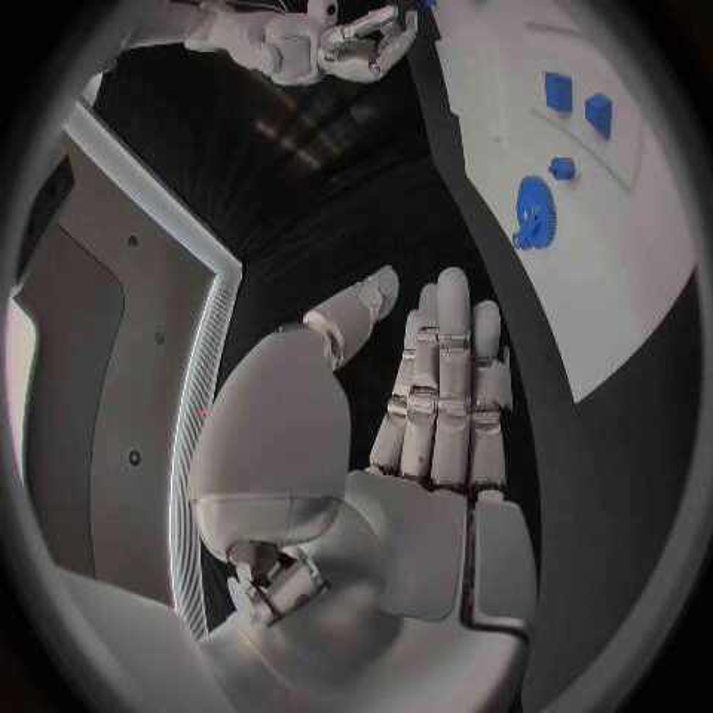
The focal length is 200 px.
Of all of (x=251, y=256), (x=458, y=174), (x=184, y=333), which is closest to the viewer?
(x=458, y=174)

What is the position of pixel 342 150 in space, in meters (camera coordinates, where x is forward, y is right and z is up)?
(0.917, -0.096, 0.937)

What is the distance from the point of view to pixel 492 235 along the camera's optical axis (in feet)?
0.951

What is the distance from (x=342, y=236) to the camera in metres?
1.031

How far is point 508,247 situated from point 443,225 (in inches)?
24.13

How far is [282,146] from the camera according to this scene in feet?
2.883

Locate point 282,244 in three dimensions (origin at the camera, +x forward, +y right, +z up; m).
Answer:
(1.362, -0.571, 0.677)

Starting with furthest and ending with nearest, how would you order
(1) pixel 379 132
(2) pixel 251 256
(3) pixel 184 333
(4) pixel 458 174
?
1. (2) pixel 251 256
2. (3) pixel 184 333
3. (1) pixel 379 132
4. (4) pixel 458 174

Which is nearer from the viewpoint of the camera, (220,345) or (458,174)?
(458,174)

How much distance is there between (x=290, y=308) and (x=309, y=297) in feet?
0.476

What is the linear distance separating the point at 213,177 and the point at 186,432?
4.798ft

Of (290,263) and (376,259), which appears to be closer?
(376,259)

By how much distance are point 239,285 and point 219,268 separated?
239 mm

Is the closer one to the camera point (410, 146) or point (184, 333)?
point (410, 146)

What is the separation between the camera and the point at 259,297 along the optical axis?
1.331m

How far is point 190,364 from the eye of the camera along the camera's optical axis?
121.3cm

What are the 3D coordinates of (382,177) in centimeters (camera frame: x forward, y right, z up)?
(100.9, 13.5, 84.8)

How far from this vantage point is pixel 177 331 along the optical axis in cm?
117.0

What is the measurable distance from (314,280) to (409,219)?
0.548 m

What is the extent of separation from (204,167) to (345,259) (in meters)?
1.187

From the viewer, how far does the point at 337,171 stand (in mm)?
1024

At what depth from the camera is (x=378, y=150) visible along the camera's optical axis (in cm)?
90.5

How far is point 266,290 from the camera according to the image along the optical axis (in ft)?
4.267
